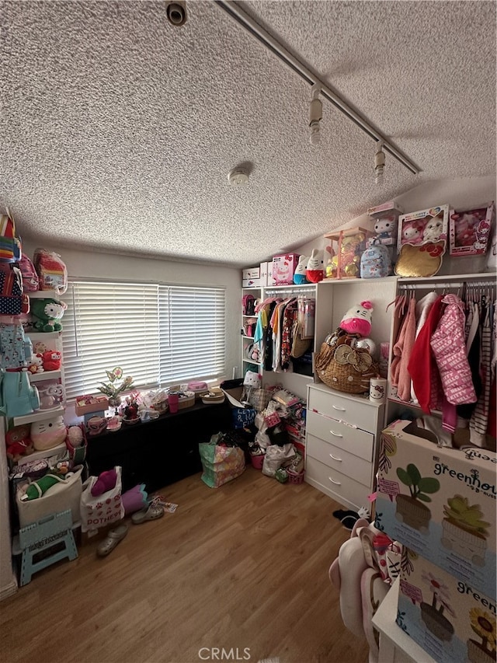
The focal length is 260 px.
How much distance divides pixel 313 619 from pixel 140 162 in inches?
97.7

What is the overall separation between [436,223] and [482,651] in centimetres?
192

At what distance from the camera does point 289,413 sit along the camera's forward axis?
8.63 feet

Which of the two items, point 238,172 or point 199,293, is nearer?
point 238,172

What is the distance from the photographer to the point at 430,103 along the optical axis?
104 cm

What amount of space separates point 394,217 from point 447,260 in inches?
18.9

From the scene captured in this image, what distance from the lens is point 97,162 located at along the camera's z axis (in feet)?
4.03

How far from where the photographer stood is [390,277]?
181 centimetres

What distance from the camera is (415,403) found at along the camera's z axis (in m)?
1.65

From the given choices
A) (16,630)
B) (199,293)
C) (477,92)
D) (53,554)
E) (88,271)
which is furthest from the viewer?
(199,293)

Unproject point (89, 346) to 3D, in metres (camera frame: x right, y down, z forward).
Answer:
(-1.40, 0.13, 2.26)

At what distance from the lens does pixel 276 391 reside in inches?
113

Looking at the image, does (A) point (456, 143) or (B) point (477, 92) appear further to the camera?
(A) point (456, 143)

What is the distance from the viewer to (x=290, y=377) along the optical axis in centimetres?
291

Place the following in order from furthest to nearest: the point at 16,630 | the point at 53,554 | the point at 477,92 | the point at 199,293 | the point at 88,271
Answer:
the point at 199,293
the point at 88,271
the point at 53,554
the point at 16,630
the point at 477,92

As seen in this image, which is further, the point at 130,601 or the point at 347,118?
the point at 130,601

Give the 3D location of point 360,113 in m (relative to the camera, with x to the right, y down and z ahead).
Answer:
(0.49, -0.96, 1.13)

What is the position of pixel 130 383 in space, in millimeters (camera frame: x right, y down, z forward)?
(-1071, 470, 2312)

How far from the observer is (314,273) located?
7.48 ft

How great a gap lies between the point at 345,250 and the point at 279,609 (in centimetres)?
236

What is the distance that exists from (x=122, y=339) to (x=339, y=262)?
2.09 m

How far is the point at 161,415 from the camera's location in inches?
91.1

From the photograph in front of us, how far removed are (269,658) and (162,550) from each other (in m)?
0.84
